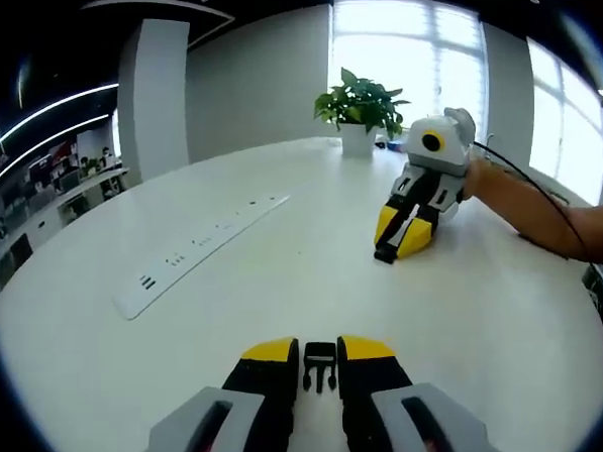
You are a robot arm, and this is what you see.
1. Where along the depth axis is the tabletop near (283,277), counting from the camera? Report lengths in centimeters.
Approx. 18.5 centimeters.
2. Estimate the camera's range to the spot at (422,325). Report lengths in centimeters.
Approx. 12.8 centimeters.
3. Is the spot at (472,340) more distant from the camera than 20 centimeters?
No.
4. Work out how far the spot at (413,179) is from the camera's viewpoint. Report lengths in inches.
Approx. 9.4 inches.
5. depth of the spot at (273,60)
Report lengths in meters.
Approx. 1.926 meters.
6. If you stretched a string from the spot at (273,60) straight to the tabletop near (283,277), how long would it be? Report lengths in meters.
Approx. 2.667 meters.
